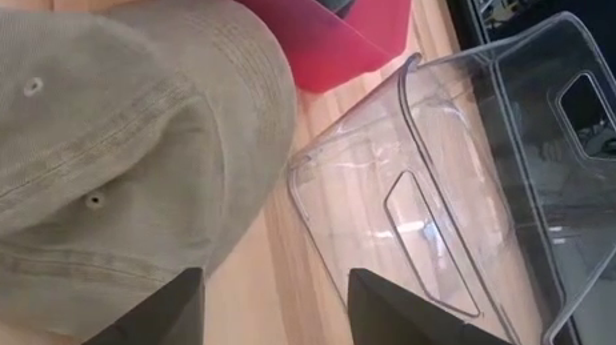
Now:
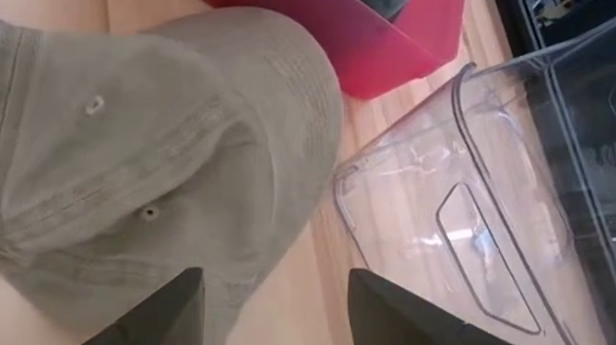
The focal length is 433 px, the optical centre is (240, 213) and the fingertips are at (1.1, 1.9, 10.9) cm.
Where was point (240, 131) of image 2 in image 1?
[189, 117]
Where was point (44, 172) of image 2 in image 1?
out of view
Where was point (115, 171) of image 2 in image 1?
[56, 156]
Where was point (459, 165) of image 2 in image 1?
[405, 154]
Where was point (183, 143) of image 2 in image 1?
[128, 128]
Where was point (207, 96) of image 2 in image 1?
[153, 80]
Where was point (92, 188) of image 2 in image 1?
[32, 174]
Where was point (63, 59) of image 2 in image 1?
out of view
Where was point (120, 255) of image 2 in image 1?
[63, 244]
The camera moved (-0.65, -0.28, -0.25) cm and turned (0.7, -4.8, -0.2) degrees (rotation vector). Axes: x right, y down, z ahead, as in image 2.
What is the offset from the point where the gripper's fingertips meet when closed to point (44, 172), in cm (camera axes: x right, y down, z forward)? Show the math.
Same point in image 1: out of view, so can't triangulate
Depth ≈ 15.2 cm
Right of the camera = (x − centre x) × depth ÷ focal length = (44 − 240) × 15.2 ÷ 433 = -6.9 cm
Down from the camera = (y − centre y) × depth ÷ focal length = (172 − 213) × 15.2 ÷ 433 = -1.4 cm
Offset = (right, down, depth) − fingertips = (-6.9, -1.4, 15.2) − (1.1, 1.9, 10.9) = (-8.0, -3.3, 4.3) cm
If I closed now, would that point be between the fingertips? no
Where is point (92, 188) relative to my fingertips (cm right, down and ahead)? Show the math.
Same point in image 1: (32, 174)
Lens distortion: small, but the parallax is too slight for a reliable depth
Depth ≈ 15.5 cm
Right of the camera = (x − centre x) × depth ÷ focal length = (92 − 240) × 15.5 ÷ 433 = -5.3 cm
Down from the camera = (y − centre y) × depth ÷ focal length = (188 − 213) × 15.5 ÷ 433 = -0.9 cm
Offset = (right, down, depth) − fingertips = (-5.3, -0.9, 15.5) − (1.1, 1.9, 10.9) = (-6.4, -2.8, 4.6) cm
If I closed now, would that point be between the fingertips? no
